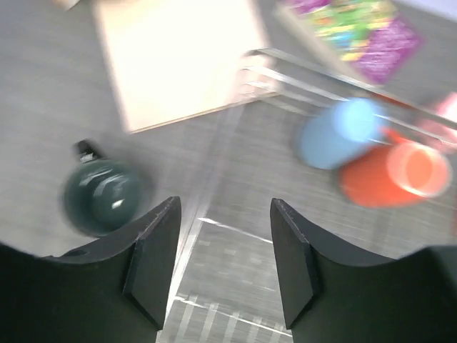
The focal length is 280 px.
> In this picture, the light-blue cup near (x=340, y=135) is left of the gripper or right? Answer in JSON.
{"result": "right"}
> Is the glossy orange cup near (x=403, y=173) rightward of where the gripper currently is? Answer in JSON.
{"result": true}
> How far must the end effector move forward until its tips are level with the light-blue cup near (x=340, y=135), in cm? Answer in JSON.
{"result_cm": 14.3}
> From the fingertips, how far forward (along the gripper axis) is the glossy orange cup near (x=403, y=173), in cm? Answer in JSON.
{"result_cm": 10.9}
